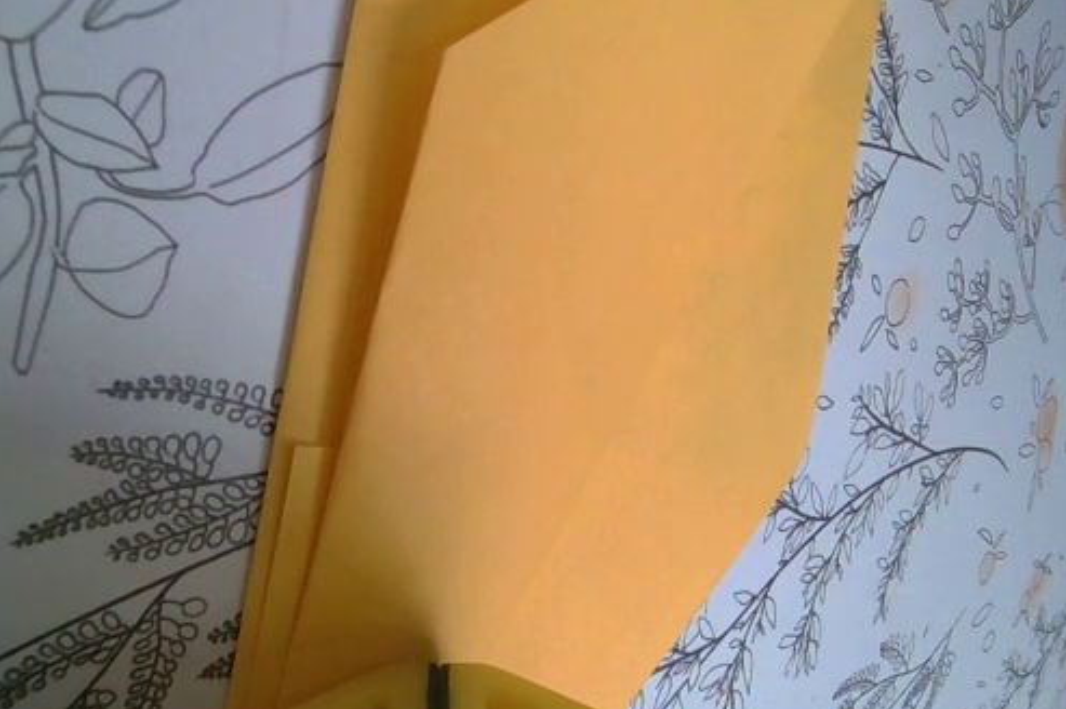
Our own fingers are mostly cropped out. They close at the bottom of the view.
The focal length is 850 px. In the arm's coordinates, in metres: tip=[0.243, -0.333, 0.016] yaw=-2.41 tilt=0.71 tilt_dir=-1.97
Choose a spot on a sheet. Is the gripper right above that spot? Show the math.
Sheet: pixel (587, 353)
Spot straight below the gripper: (421, 695)
Error right in the picture ≈ 0.022 m
Error up in the picture ≈ 0.038 m
Picture right, in the arm's axes = (cos(yaw), sin(yaw)) = (cos(-2.41), sin(-2.41)) = (-0.744, -0.668)
Picture up, in the arm's axes = (-sin(yaw), cos(yaw)) = (0.668, -0.744)
Move = error right * picture right + error up * picture up = 0.022 * (-0.744, -0.668) + 0.038 * (0.668, -0.744) = (0.009, -0.043) m
Goal = tip + move = (0.243, -0.333) + (0.009, -0.043) = (0.252, -0.376) m
Length of the move = sqrt(0.009^2 + (-0.043)^2) = 0.044 m
Lined up (within 0.02 m)? 0.044 >= 0.02, so no
